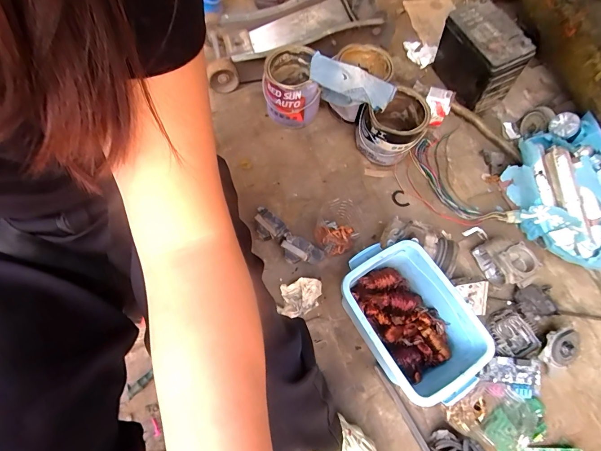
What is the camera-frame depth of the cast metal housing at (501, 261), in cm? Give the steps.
Edges: (475, 261), (539, 261)
Real size parallel to the image plane ≈ 16.1 cm
Apparent size = 539 - 475 = 64 px
Focal length ≈ 320 px
Distance = focal length * real size / apparent size = 320 * 16.1 / 64 = 80.5 cm
